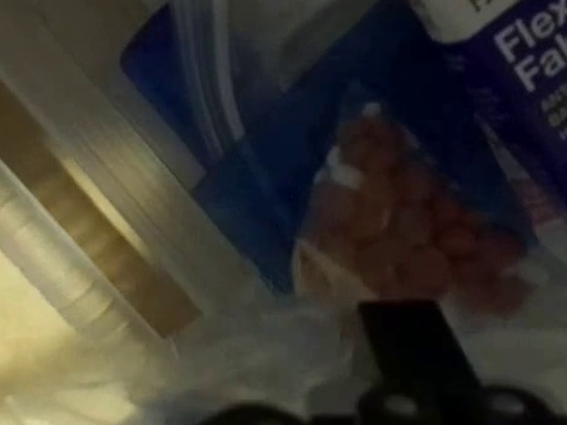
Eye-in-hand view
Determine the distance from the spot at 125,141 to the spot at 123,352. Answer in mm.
67 mm.

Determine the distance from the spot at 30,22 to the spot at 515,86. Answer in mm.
118 mm.

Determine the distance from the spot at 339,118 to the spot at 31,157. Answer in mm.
87 mm.

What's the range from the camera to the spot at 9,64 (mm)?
231 mm.

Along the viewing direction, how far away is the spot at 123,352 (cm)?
27.2 cm.

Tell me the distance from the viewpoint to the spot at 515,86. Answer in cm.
20.8 cm.

